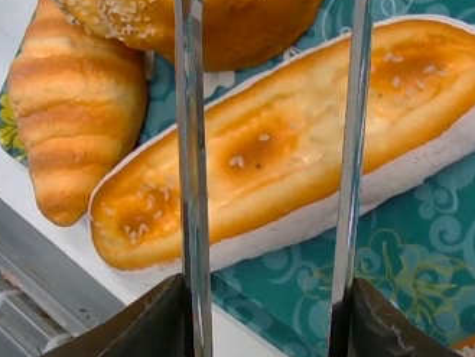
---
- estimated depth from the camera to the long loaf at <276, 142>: 23.6 cm
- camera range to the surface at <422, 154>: 21.7 cm
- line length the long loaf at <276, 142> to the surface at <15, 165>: 20.6 cm
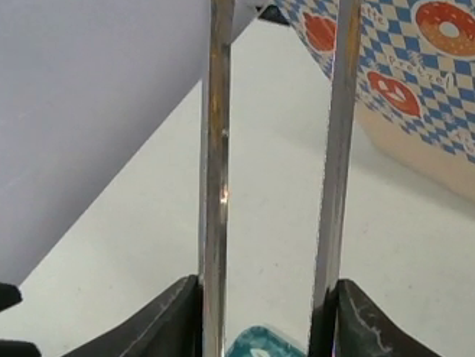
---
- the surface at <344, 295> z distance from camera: 12.7 cm
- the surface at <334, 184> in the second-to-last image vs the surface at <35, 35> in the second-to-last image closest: The surface at <334, 184> in the second-to-last image
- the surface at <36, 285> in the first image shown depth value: 36.5 cm
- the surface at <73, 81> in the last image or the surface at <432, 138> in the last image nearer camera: The surface at <432, 138> in the last image
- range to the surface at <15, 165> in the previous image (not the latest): 37.1 cm
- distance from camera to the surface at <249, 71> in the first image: 29.9 cm
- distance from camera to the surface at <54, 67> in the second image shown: 78.6 cm
